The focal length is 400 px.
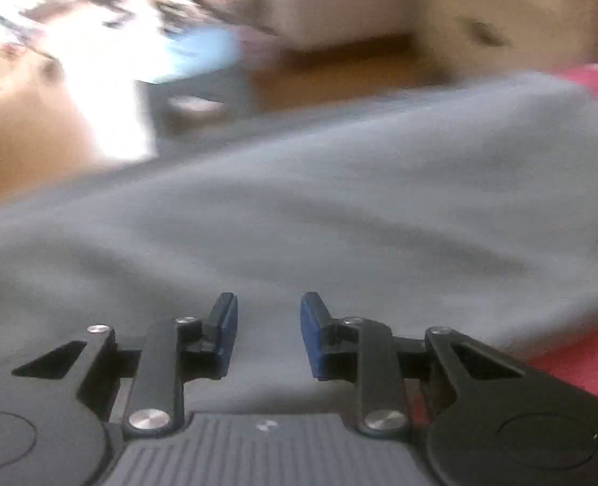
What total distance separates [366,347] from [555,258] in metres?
0.138

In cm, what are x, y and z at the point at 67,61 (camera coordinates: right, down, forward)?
(-103.6, -82.2, 144.2)

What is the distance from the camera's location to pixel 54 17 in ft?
6.172

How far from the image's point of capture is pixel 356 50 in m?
1.113

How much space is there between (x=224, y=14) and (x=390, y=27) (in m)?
0.656

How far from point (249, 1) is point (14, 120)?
1038 mm

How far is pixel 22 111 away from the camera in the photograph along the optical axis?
123.7 centimetres

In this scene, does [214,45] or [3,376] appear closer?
[3,376]

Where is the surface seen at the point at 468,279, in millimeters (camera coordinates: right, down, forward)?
(68, 15, 149)

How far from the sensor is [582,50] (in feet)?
1.601

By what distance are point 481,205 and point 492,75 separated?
752 mm

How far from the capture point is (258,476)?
0.161 feet

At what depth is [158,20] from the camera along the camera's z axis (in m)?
1.356

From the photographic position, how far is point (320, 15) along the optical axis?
996mm

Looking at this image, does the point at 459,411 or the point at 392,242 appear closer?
the point at 459,411

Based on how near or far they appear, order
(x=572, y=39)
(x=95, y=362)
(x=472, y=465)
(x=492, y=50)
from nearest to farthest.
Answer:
1. (x=472, y=465)
2. (x=95, y=362)
3. (x=572, y=39)
4. (x=492, y=50)

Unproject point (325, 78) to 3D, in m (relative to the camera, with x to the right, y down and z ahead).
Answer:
(0.084, -0.479, 1.098)

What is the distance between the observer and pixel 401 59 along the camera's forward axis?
1.128 metres

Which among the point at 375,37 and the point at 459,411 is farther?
the point at 375,37

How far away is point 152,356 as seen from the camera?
0.250 ft

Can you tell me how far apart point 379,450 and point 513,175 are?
0.187 m

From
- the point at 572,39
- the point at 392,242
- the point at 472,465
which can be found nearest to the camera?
the point at 472,465
